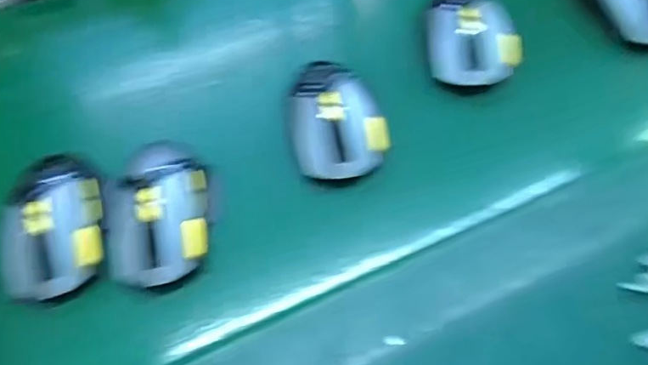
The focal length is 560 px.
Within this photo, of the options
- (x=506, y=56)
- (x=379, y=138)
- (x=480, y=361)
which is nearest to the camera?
(x=480, y=361)

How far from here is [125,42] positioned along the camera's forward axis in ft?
2.149

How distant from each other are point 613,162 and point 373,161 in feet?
0.625

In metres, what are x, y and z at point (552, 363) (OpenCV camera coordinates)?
(0.143, 0.113, 0.361)

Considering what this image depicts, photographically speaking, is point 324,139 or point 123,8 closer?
point 324,139

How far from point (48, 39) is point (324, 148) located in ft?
1.227

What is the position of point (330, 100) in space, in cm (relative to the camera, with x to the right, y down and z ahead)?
(0.5, -6.3, 43.4)

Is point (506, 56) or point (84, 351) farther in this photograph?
point (506, 56)

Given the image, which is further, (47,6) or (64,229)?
(47,6)

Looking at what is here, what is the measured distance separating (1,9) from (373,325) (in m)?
0.489

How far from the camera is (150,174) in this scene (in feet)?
1.330

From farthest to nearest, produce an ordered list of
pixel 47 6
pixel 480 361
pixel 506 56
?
1. pixel 47 6
2. pixel 506 56
3. pixel 480 361

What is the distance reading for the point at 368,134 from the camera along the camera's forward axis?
42.9 centimetres

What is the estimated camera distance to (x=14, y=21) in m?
0.578

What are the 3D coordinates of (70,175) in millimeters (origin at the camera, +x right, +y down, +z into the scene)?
(-186, -5, 408)

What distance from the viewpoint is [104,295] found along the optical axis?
38.8 cm

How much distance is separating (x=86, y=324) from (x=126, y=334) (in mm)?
28

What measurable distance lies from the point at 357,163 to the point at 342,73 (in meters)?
0.078

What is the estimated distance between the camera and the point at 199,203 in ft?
1.325

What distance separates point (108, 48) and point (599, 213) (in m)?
0.536

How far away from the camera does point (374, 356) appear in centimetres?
36.8

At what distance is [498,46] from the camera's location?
472 millimetres

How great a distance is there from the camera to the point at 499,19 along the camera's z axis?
1.591 feet
